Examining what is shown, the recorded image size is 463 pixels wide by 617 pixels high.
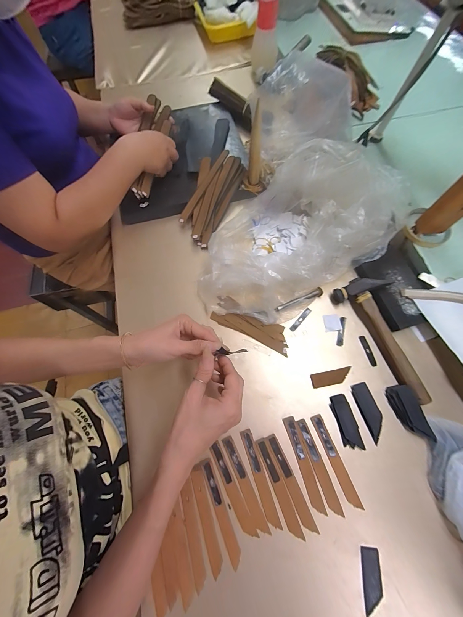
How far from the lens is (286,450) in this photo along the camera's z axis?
345 mm

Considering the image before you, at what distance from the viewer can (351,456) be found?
1.125 feet

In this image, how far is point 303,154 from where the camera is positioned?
417mm

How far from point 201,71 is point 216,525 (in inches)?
40.15

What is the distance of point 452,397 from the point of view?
358 mm

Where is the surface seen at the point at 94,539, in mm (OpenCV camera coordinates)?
(-170, 286, 291)

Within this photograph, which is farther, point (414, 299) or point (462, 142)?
point (462, 142)

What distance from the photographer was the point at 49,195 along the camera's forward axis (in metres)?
0.385

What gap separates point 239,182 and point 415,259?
371 millimetres

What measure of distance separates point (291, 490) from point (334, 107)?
64.1 centimetres

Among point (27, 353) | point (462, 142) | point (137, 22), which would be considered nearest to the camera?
point (27, 353)

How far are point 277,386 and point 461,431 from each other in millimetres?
264

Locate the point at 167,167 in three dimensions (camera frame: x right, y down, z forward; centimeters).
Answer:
(-13.2, -28.8, 48.3)

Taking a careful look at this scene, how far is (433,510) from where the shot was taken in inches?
12.65

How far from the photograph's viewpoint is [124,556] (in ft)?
0.794

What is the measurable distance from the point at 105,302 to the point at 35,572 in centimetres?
79.2

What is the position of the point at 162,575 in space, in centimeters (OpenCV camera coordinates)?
(-8.7, 33.7, 29.6)

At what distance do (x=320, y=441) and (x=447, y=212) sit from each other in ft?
1.371

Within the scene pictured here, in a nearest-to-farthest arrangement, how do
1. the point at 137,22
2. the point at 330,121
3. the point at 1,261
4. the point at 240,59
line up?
the point at 330,121 < the point at 240,59 < the point at 137,22 < the point at 1,261

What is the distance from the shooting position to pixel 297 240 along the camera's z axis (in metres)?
0.458

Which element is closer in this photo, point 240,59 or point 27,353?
point 27,353

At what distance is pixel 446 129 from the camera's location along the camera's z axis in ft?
1.720

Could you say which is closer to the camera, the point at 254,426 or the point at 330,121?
the point at 254,426
